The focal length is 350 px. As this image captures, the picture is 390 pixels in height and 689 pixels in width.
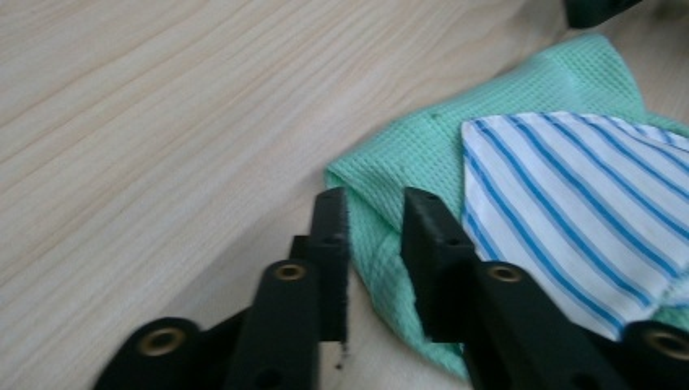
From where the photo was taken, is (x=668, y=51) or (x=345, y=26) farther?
(x=668, y=51)

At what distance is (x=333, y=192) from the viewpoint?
100 mm

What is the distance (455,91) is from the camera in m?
0.177

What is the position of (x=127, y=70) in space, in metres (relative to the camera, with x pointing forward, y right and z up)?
(0.154, -0.096, 0.055)

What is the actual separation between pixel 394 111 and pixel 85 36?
0.473 feet

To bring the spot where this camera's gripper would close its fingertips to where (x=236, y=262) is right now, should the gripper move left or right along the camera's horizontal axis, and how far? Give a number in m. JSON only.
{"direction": "left", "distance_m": 0.050}

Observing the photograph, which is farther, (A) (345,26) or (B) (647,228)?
(A) (345,26)

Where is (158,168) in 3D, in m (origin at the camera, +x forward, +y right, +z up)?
(0.141, -0.075, 0.011)

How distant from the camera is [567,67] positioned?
176mm

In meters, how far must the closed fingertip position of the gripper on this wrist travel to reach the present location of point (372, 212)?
0.016

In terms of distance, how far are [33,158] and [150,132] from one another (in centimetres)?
4.3

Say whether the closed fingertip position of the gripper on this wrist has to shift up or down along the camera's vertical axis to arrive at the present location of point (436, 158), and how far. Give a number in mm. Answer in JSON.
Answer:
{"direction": "up", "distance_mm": 22}

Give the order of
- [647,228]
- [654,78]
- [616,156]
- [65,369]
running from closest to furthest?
[65,369]
[647,228]
[616,156]
[654,78]

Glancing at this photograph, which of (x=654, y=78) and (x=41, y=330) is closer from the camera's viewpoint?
(x=41, y=330)

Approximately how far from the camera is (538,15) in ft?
0.681

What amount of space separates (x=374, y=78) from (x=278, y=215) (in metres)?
0.083

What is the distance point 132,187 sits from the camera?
13.6 centimetres

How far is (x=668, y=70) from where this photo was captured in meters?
0.206

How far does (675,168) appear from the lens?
162mm

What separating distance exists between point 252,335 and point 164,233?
3.72 inches

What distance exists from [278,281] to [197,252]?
0.252 ft

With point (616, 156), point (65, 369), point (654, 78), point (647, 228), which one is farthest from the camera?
point (654, 78)

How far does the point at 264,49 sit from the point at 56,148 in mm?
96

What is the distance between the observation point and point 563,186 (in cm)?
14.7

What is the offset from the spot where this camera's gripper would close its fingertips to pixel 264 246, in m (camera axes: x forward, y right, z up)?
(0.022, -0.041, -0.012)

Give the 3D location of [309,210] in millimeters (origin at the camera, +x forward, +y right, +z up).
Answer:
(143, -14, -6)

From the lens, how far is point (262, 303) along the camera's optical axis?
2.42 inches
